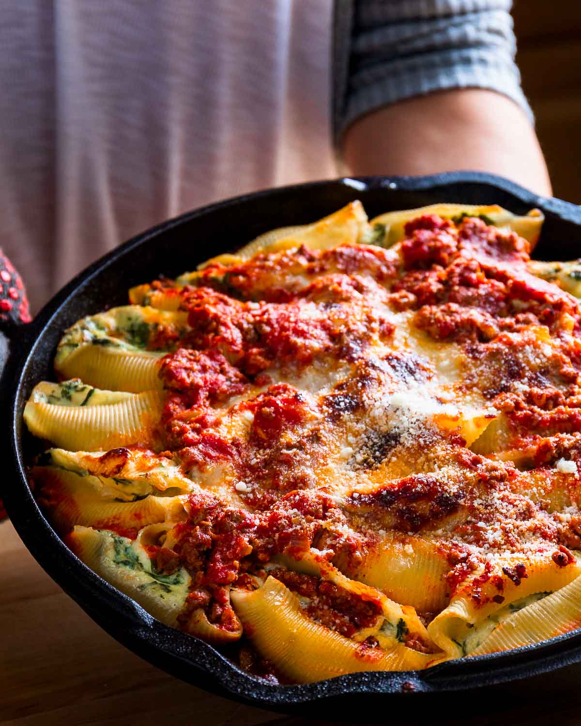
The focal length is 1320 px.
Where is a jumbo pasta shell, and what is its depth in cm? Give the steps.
Pixel: (310, 640)
Endpoints: (235, 609), (423, 667)
Size in pixels = √((423 − 235)² + (667 − 609)²) = 197 px
True size ≈ 6.2 cm
Distance = focal length × true size / size in pixels = 1320 × 6.2 / 197 = 41.5 cm
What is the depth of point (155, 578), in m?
0.428
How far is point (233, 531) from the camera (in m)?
0.431
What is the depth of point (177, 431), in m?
0.455
